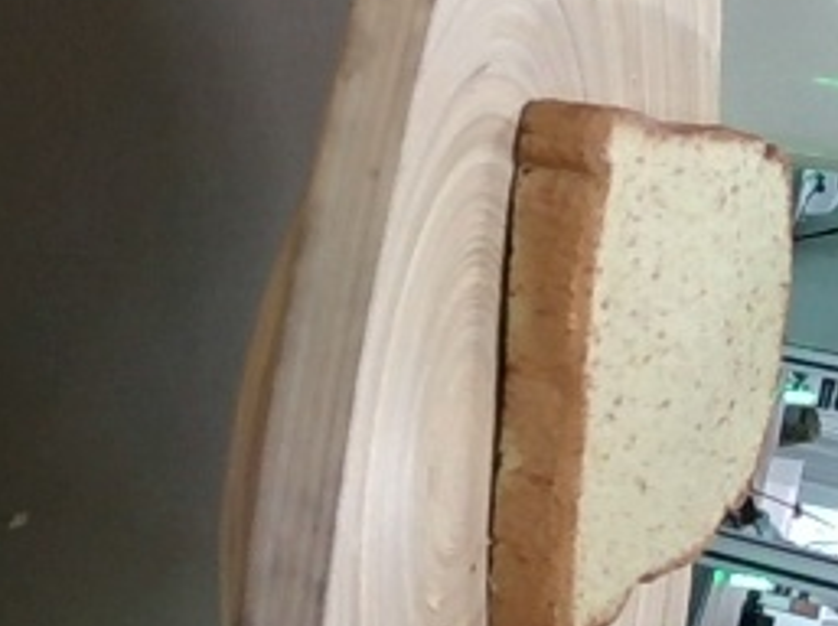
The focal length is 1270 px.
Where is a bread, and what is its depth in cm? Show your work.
Pixel: (643, 376)
Opposite edges: (616, 620), (661, 123)
Size in the image = √((661 - 616)² + (620 - 123)²) = 499 px
Real size ≈ 9.4 cm
Distance = focal length · real size / size in the image = 1270 · 9.4 / 499 = 23.9 cm
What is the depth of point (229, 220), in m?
0.303
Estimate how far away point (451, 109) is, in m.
0.190
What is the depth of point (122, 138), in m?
0.253
